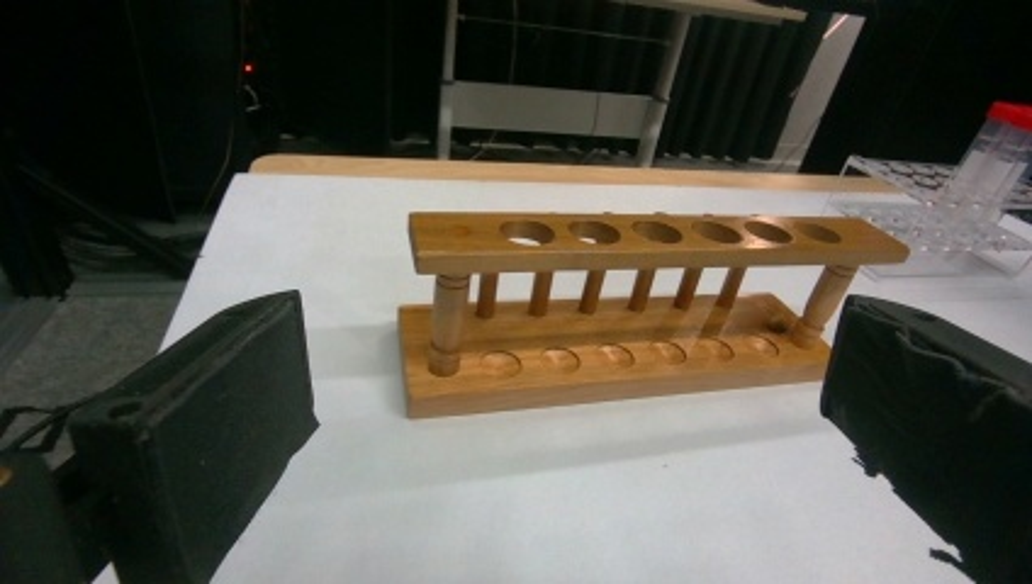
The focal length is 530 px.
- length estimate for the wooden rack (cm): 23.0
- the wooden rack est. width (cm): 9.1
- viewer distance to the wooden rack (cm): 26.4
